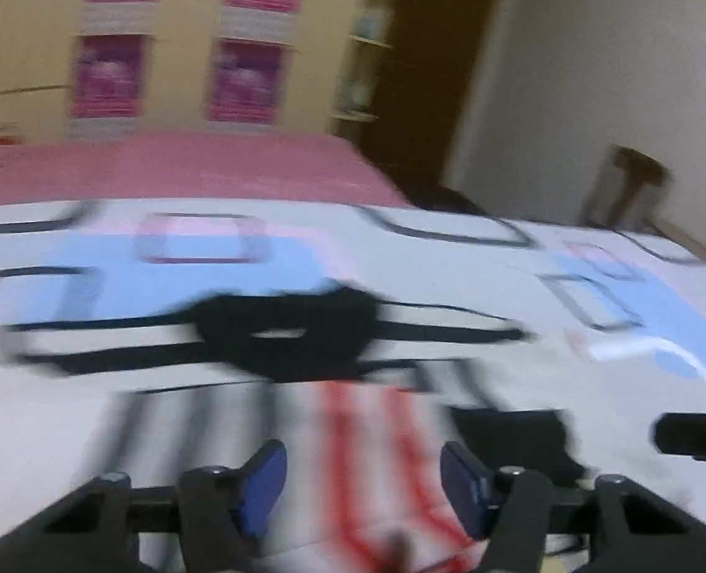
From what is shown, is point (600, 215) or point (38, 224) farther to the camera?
point (600, 215)

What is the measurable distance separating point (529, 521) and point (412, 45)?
130.19 inches

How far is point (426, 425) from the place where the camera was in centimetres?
24.5

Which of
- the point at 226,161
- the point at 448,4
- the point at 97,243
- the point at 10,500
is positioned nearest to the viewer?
the point at 10,500

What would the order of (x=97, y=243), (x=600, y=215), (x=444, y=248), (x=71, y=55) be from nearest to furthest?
(x=97, y=243) < (x=444, y=248) < (x=71, y=55) < (x=600, y=215)

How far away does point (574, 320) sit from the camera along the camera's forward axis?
0.426 meters

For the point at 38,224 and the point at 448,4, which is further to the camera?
the point at 448,4

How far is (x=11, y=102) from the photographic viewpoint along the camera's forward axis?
1.768 m

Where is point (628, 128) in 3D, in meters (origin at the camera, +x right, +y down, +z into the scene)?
(1.492, -0.920, 2.118)

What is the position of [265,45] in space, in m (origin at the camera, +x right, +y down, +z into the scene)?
(-0.463, -1.293, 2.190)

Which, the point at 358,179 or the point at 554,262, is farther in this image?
the point at 358,179

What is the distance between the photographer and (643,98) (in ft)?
6.556

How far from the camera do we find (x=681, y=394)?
34.4 centimetres

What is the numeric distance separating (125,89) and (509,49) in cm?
256.6

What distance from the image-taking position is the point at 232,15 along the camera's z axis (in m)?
2.043

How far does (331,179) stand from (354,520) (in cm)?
138.5

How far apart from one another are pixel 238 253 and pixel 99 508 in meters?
0.335

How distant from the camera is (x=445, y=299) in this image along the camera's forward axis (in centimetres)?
40.1

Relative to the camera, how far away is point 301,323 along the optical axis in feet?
1.033

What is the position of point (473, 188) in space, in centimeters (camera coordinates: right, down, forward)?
(91.2, -76.4, 340.5)

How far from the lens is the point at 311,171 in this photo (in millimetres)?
1524

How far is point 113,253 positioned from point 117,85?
2174mm

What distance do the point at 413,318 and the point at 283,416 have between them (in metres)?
0.152
